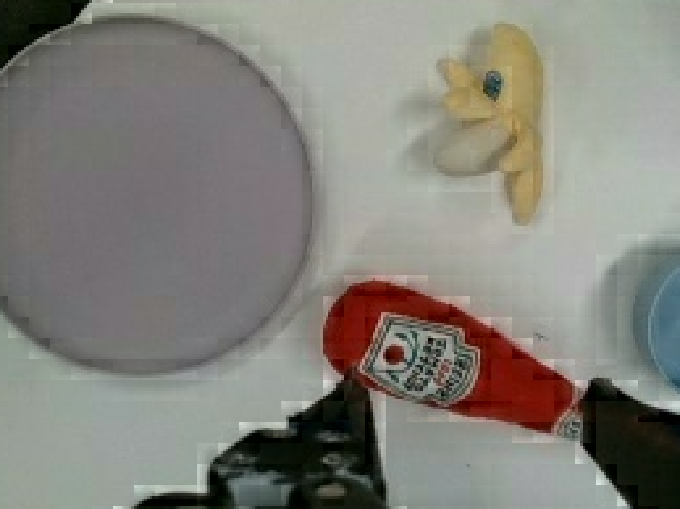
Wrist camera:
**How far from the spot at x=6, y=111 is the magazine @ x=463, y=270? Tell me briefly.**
This photo doesn't show any magazine.

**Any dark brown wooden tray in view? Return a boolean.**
False

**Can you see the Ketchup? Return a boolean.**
True

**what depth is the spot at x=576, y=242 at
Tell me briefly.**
The depth is 579 millimeters.

